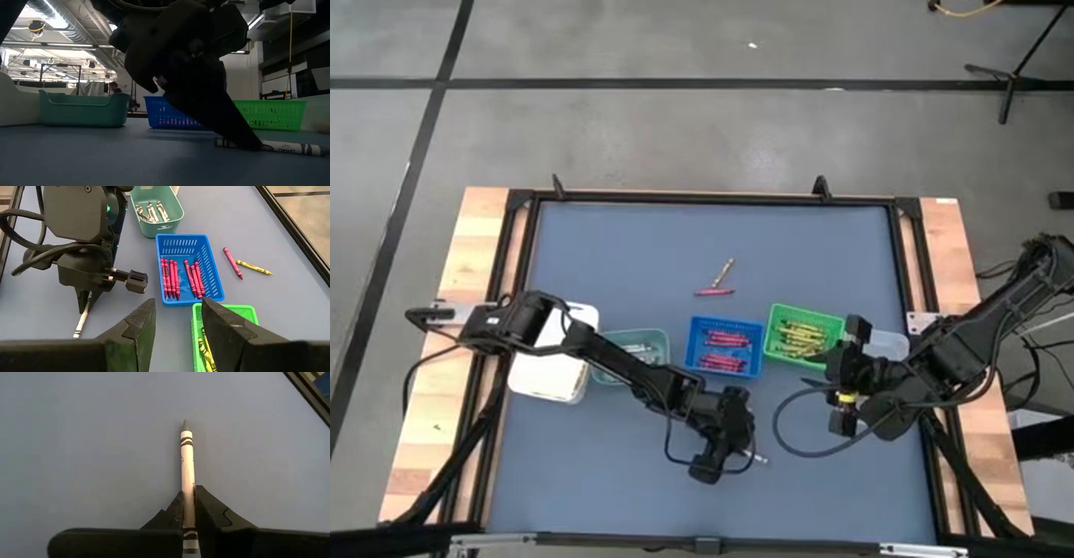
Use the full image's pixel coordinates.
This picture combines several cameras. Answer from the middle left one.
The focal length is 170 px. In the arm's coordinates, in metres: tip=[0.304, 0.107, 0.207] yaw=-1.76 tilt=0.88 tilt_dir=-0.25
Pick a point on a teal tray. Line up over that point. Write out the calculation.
Teal tray: at (173, 209)
Going straight down, the gripper lands at: (160, 348)
Offset right in the image ~ 0.026 m
Offset up in the image ~ 0.328 m
Image right, in the arm's axes = (cos(yaw), sin(yaw)) = (cos(-1.76), sin(-1.76)) = (-0.188, -0.982)
Image up, in the arm's axes = (-sin(yaw), cos(yaw)) = (0.982, -0.188)
Move = offset right * image right + offset up * image up = 0.026 * (-0.188, -0.982) + 0.328 * (0.982, -0.188) = (0.317, -0.087) m
Goal = tip + move = (0.304, 0.107) + (0.317, -0.087) = (0.621, 0.020) m
Distance to move = sqrt(0.317**2 + (-0.087)**2) = 0.329 m
Lined up to begin with (within 0.02 m)? 0.329 >= 0.02, so no
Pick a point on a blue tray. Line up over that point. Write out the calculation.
Blue tray: at (188, 243)
Going straight down, the gripper lands at: (160, 348)
Offset right in the image ~ 0.057 m
Offset up in the image ~ 0.213 m
Image right, in the arm's axes = (cos(yaw), sin(yaw)) = (cos(-1.76), sin(-1.76)) = (-0.188, -0.982)
Image up, in the arm's axes = (-sin(yaw), cos(yaw)) = (0.982, -0.188)
Move = offset right * image right + offset up * image up = 0.057 * (-0.188, -0.982) + 0.213 * (0.982, -0.188) = (0.198, -0.096) m
Goal = tip + move = (0.304, 0.107) + (0.198, -0.096) = (0.502, 0.011) m
Distance to move = sqrt(0.198**2 + (-0.096)**2) = 0.220 m
Lined up to begin with (within 0.02 m)? 0.220 >= 0.02, so no
